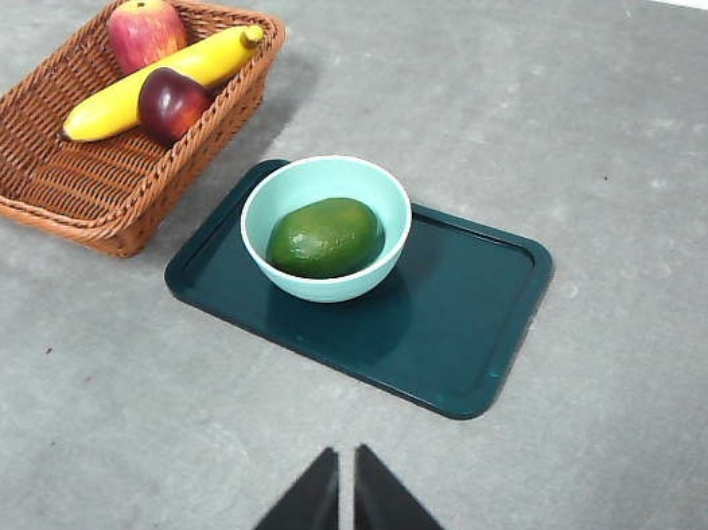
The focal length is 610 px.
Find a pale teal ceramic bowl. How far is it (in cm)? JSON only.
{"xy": [263, 242], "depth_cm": 43.0}
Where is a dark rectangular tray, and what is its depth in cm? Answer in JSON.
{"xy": [467, 338], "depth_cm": 42.4}
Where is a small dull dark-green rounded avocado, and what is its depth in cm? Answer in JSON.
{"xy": [326, 238], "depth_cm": 42.2}
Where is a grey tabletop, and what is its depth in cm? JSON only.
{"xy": [656, 162], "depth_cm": 51.1}
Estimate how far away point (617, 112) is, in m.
0.549
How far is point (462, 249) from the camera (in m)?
0.470
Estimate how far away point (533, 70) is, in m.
0.592
